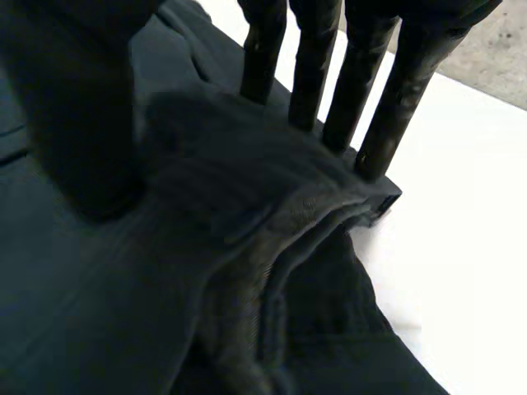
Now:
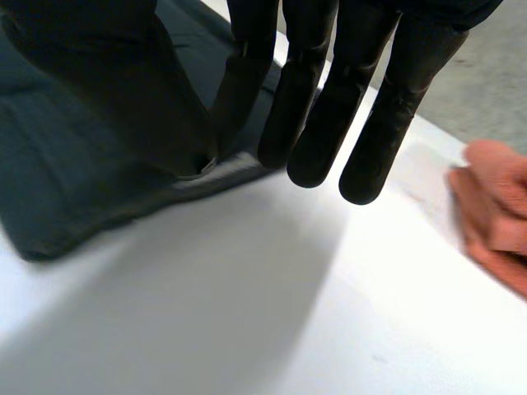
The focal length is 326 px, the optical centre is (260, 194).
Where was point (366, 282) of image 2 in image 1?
out of view
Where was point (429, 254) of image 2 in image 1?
out of view
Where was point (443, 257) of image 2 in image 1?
out of view
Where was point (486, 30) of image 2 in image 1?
out of view
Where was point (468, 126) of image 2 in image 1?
out of view
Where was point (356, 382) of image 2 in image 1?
out of view
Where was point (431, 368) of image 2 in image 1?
out of view
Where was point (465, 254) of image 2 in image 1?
out of view
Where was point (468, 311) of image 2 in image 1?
out of view
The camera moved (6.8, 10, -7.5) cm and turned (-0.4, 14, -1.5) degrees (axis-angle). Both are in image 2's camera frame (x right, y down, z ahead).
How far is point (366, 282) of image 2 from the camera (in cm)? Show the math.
In image 1: out of view, so can't triangulate
Depth by eye ≈ 17.9 cm
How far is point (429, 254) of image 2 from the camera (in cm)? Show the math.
In image 1: out of view, so can't triangulate
Depth by eye ≈ 22.8 cm
